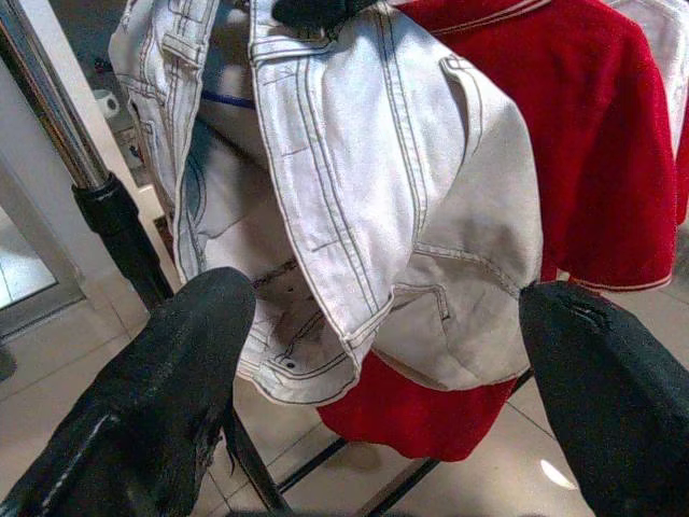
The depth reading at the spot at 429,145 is 10 in.
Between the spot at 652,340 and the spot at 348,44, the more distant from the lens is the spot at 348,44.
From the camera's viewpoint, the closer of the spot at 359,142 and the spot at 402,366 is the spot at 359,142.
